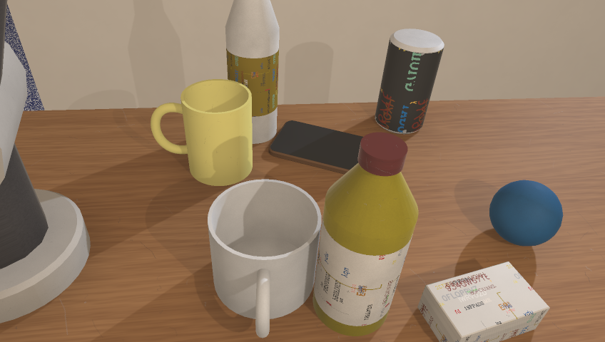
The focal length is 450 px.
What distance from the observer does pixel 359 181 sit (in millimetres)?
291

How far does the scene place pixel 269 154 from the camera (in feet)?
1.797

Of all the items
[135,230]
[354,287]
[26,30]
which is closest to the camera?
[354,287]

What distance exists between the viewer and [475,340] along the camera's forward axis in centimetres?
34.7

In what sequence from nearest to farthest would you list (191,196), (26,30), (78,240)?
(78,240) < (191,196) < (26,30)

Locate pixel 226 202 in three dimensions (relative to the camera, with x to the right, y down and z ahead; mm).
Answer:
(-65, 27, 383)

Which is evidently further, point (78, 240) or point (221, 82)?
point (221, 82)

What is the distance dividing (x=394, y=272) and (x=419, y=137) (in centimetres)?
31.0

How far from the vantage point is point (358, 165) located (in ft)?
0.976

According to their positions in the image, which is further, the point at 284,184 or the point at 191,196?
the point at 191,196

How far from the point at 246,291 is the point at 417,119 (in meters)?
0.344

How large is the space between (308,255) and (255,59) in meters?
0.244

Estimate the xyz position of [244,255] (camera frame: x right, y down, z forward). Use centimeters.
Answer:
(-4.2, 6.1, 32.6)

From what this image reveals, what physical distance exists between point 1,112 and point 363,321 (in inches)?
11.65

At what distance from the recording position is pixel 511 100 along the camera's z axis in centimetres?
69.0

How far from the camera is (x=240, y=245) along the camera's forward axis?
0.427 metres

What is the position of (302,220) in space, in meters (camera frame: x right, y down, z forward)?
(0.000, 0.044, 0.402)

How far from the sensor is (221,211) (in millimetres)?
381

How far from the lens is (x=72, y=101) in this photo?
36.83 inches

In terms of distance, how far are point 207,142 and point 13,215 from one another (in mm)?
183

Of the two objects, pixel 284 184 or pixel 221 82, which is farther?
pixel 221 82

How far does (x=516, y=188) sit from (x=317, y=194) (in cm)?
20.0

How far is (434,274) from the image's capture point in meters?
0.418
